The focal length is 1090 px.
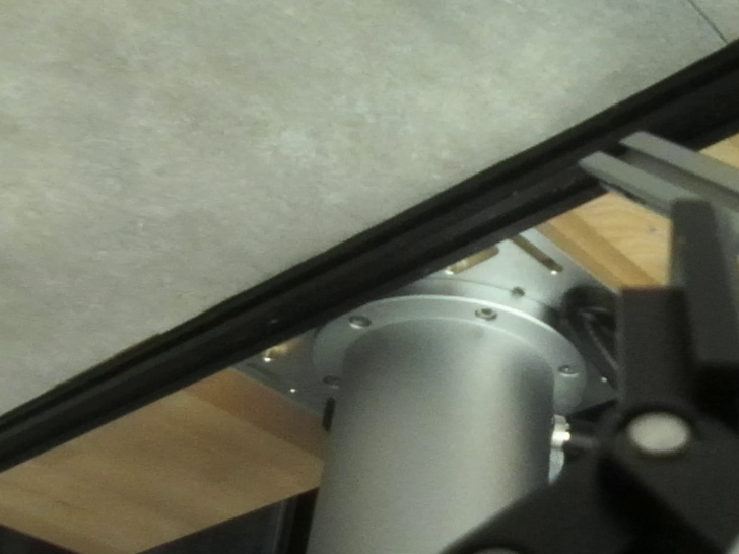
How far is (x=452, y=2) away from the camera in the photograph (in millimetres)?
340

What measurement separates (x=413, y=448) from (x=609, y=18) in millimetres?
190

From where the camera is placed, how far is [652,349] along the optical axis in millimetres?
127

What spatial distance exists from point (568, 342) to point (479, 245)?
0.099 meters

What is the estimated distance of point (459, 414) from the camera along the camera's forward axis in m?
0.445

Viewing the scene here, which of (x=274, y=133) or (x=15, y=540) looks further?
(x=15, y=540)

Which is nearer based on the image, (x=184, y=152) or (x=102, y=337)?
(x=184, y=152)

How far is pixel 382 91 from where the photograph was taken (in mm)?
378

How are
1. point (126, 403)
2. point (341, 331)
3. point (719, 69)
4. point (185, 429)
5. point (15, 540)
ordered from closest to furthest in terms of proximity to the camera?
point (719, 69) < point (341, 331) < point (126, 403) < point (185, 429) < point (15, 540)

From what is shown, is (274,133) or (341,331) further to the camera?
(341,331)

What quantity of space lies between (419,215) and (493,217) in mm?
37

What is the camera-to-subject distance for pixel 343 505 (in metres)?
0.436

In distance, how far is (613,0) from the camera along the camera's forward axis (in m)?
0.328

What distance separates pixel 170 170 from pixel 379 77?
100 millimetres

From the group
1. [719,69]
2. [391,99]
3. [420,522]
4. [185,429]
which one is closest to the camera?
[719,69]

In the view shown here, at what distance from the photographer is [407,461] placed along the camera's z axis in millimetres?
434

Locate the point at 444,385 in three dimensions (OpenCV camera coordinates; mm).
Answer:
(31, 44, 452)

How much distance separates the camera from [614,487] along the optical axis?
0.109 meters

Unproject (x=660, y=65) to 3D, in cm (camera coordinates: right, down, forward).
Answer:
(9.4, -6.9, 34.5)

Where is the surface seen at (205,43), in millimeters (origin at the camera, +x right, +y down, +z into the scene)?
(-53, -78, 374)

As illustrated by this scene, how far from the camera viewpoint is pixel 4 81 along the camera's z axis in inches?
16.01

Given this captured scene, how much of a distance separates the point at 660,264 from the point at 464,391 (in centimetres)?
9.6

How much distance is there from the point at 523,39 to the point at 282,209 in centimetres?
13.2
